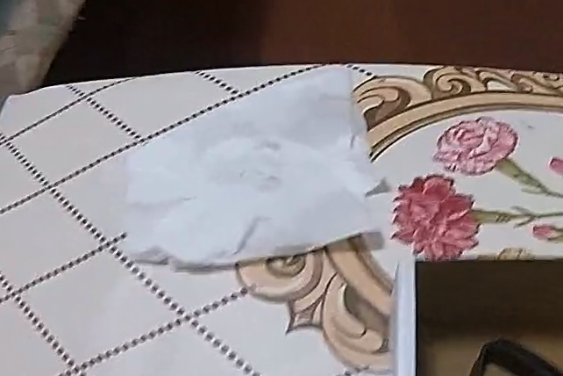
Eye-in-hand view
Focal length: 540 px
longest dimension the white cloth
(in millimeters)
128

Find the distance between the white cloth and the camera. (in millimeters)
266

